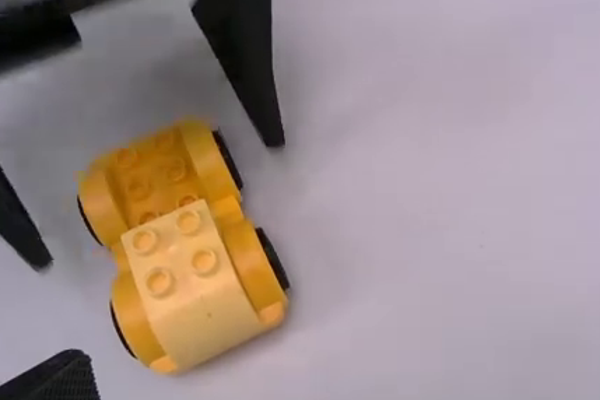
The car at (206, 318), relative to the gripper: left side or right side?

From what I can see, left.

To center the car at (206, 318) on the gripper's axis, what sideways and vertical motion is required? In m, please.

Go 0.052 meters to the left and 0.053 meters down.

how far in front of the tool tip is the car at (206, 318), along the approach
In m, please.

Estimated 0.077 meters.

